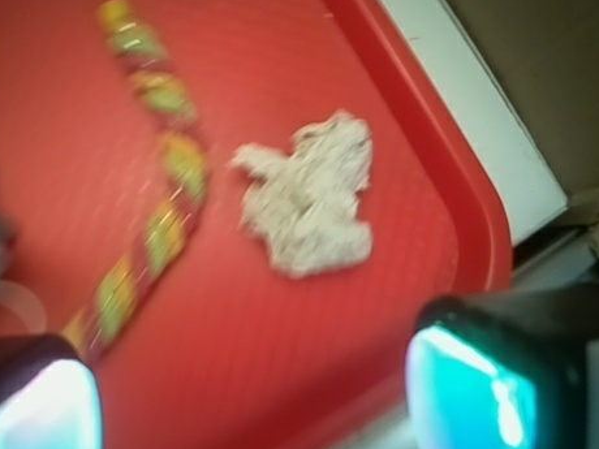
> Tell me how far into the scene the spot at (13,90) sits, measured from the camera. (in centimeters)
17.6 centimeters.
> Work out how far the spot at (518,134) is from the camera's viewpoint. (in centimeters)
21.9 centimeters.
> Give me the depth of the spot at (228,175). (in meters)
0.189 meters.
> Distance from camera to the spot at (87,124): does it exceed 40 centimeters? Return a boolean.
False
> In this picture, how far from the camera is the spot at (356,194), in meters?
0.198 meters.
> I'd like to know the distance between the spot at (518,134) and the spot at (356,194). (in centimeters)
9.2 centimeters.
